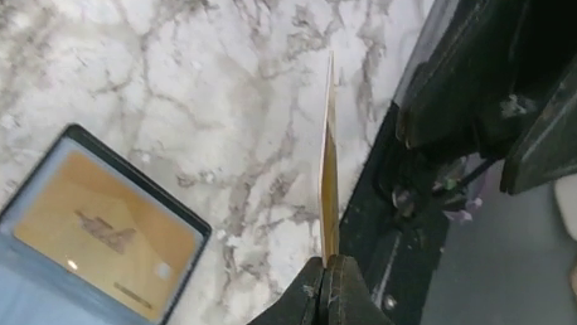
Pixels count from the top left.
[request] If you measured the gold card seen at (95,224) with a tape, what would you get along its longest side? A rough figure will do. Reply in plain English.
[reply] I'd say 0.09 m.
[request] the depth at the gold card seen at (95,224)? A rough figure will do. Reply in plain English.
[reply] Its depth is about 0.28 m.
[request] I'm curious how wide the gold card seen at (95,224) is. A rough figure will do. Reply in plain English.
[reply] Looks like 0.06 m.
